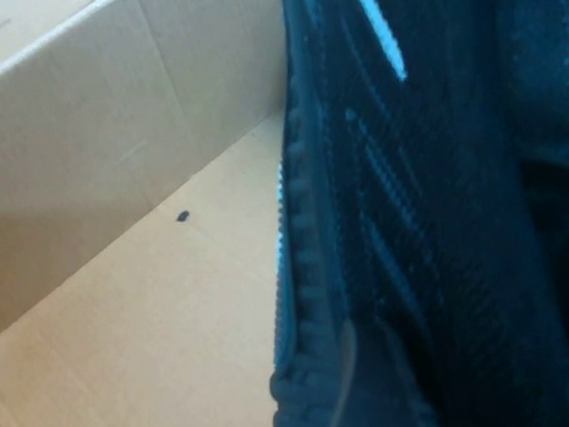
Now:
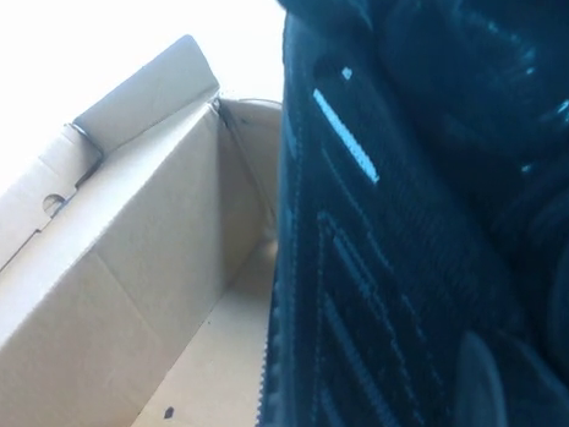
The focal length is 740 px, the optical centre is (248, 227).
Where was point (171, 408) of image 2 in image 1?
[187, 212]
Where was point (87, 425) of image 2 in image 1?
[89, 199]
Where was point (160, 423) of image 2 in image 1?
[172, 225]
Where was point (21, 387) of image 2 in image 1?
[19, 129]
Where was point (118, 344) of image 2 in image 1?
[143, 121]
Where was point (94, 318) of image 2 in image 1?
[121, 81]
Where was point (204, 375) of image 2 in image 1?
[234, 186]
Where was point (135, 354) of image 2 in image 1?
[160, 140]
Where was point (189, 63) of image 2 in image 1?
out of view
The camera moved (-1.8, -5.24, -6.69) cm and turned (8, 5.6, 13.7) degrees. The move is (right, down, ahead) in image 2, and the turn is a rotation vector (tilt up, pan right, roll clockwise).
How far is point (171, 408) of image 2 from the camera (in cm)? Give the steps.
Same point in image 1: (187, 212)
Lens distortion: small
Without the rotation = (187, 212) rotated by (-8, -5.6, -13.7) degrees = (124, 339)
Parallax in y = 339 - 408 = -69 px
Pixels from centre = 339 - 227 = 112 px
Depth = (focal length · move down - pixels from centre · move ahead) / parallax = (740 · (-5.24) - 112 · (-6.69)) / (-69) = (-3877.6 - (-749.28)) / (-69) = -3128.32 / (-69) = 45.3 cm
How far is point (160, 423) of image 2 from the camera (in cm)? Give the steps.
Same point in image 1: (172, 225)
Lens distortion: small
Without the rotation = (172, 225) rotated by (-8, -5.6, -13.7) degrees = (112, 356)
Parallax in y = 356 - 423 = -67 px
Pixels from centre = 356 - 227 = 129 px
Depth = (focal length · move down - pixels from centre · move ahead) / parallax = (740 · (-5.24) - 129 · (-6.69)) / (-67) = (-3877.6 - (-863.01)) / (-67) = -3014.59 / (-67) = 45.0 cm
